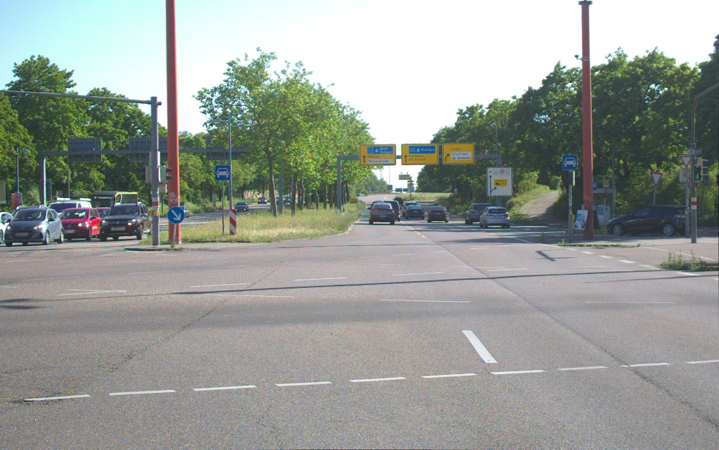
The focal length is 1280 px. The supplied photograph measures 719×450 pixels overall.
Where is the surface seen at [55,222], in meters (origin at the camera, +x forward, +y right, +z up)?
(50.73, -11.91, -0.08)

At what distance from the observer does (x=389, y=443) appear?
8.42 metres

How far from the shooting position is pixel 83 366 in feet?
40.1

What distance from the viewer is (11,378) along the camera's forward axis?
456 inches

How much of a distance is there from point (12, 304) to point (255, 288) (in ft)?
16.3

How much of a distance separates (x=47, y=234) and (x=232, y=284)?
28.0 meters

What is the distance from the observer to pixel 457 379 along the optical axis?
1149cm

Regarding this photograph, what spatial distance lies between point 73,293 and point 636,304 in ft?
30.5

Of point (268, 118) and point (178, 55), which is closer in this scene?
point (178, 55)

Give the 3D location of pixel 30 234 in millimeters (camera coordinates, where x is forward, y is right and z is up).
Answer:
(50305, -12815, -553)

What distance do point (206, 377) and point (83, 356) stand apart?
1833 mm

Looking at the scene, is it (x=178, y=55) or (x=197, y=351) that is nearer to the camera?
(x=197, y=351)

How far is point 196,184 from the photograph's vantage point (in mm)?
43944

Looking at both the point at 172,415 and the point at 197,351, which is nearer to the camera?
the point at 172,415

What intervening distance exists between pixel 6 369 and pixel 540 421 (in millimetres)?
5439

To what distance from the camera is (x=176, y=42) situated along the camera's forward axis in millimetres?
47815

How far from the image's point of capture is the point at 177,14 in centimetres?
4789

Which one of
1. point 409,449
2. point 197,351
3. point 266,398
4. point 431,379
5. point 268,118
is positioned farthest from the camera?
point 268,118

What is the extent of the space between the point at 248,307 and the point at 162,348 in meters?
5.11

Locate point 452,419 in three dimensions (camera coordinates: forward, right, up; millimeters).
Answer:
(9507, 704, -1459)

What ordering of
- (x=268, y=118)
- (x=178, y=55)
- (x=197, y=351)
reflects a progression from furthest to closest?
(x=268, y=118), (x=178, y=55), (x=197, y=351)

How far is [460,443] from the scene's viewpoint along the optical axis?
331 inches

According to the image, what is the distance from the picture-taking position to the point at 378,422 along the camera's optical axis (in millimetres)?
9275
